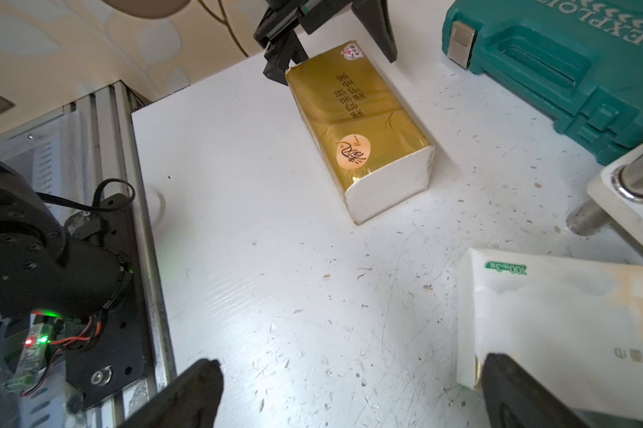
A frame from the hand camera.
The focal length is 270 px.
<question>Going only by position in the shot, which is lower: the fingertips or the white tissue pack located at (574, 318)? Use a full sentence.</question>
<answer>In the shot, the fingertips appear lower than the white tissue pack located at (574, 318).</answer>
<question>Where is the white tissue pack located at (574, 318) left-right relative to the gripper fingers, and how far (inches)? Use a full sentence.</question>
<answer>To line the gripper up with the white tissue pack located at (574, 318), it needs to move 5.8 in to the right.</answer>
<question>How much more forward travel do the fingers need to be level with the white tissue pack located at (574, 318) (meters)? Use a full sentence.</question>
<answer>To be level with the white tissue pack located at (574, 318), the gripper must still advance 0.070 m.</answer>
